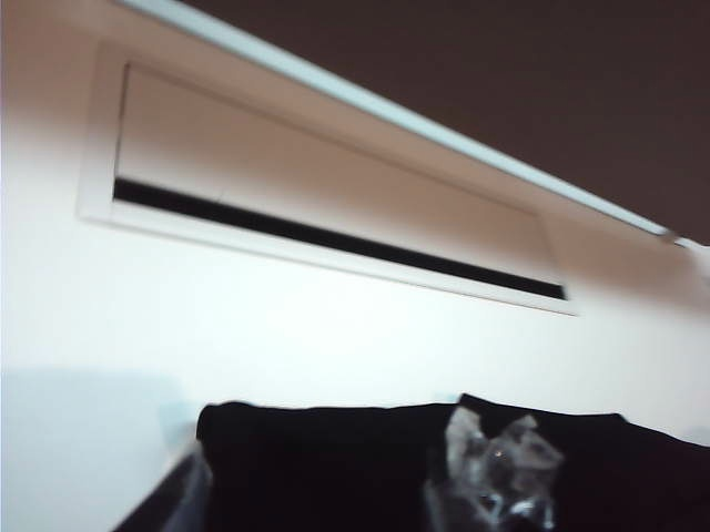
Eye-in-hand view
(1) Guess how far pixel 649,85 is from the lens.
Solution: 40.2 cm
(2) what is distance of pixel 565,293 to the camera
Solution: 45.6 cm
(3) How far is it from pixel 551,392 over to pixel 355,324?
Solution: 17.2 cm
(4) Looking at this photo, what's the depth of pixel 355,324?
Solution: 28.8 cm
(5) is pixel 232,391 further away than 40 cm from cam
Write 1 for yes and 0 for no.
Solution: 0
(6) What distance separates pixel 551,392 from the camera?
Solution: 36.7 cm
